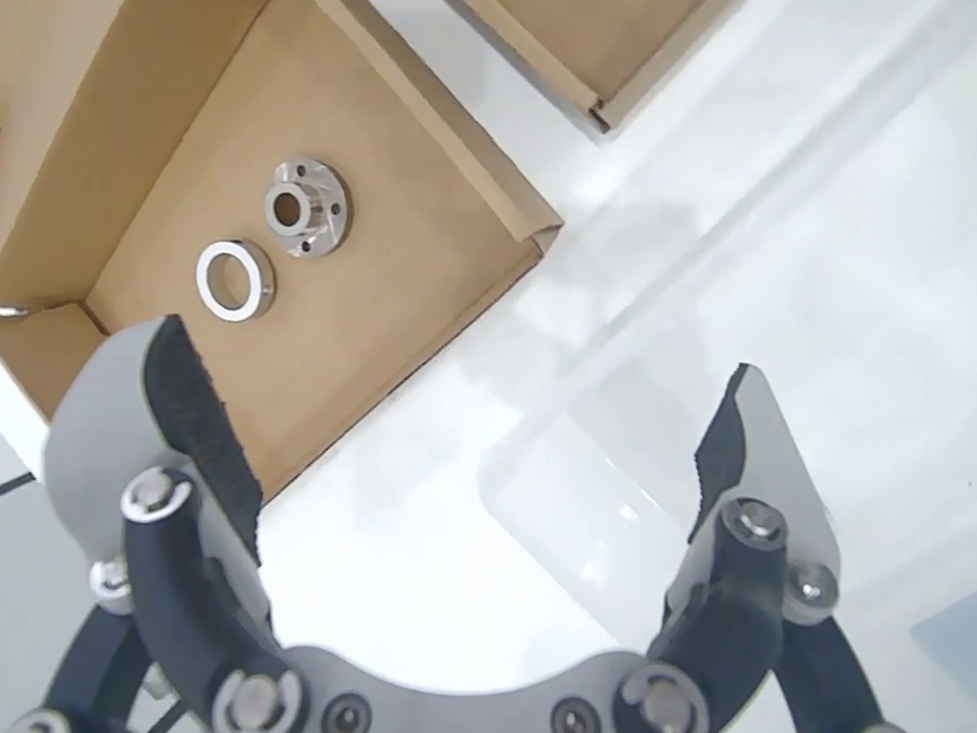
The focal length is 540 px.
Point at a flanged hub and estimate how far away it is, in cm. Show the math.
Position in the image: (305, 207)
Edges: (295, 159), (320, 256)
Size in pixels = √((320 - 295)² + (256 - 159)²) = 100 px
Real size ≈ 5.7 cm
Depth = focal length × real size / size in pixels = 540 × 5.7 / 100 = 30.8 cm
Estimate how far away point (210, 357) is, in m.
0.369
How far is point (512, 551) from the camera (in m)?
0.326
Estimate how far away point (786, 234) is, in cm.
23.8
